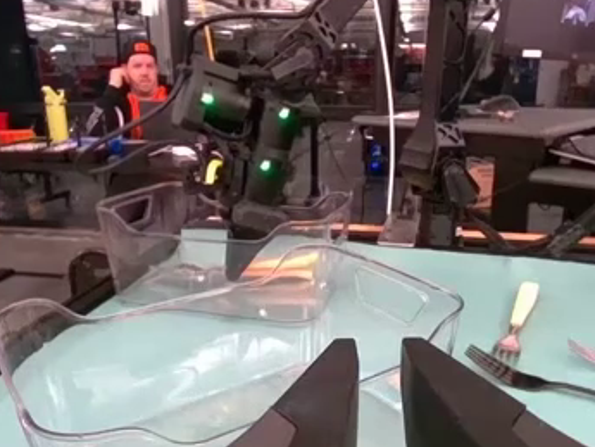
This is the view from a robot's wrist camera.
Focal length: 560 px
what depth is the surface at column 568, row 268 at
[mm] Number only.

690

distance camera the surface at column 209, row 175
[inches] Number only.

23.9

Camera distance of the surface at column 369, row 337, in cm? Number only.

44.3

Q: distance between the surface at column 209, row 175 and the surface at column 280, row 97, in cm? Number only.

11.3

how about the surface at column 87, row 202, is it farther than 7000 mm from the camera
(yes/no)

No.

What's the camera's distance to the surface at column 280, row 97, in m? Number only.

0.612

